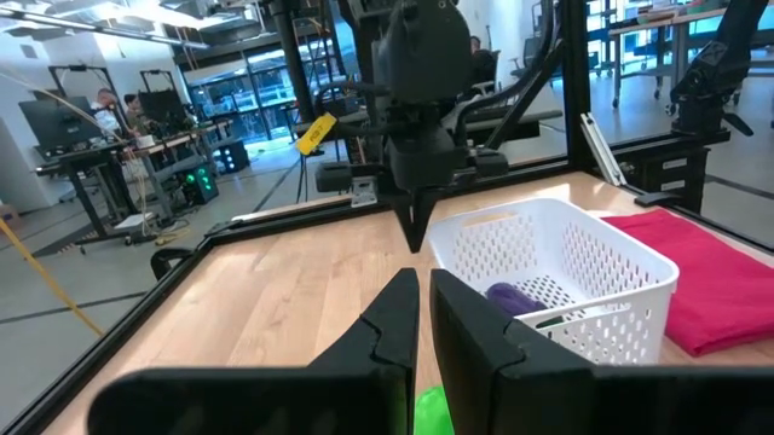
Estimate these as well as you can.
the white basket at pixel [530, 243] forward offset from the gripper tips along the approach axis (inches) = 11.7
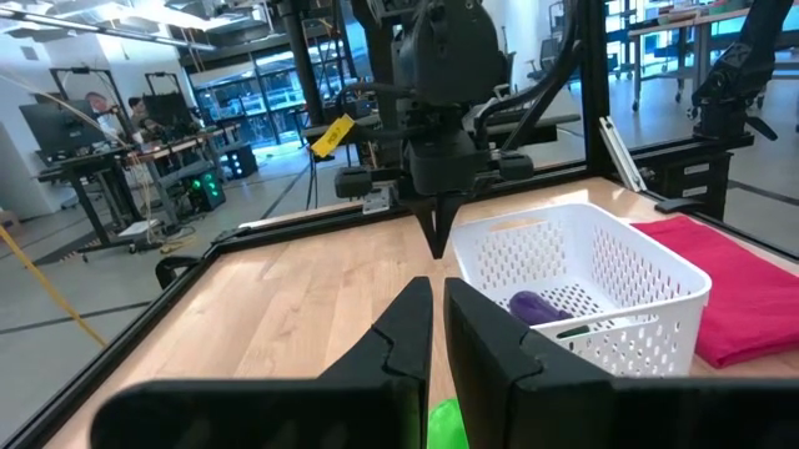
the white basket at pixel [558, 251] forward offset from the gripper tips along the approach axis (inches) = 11.7
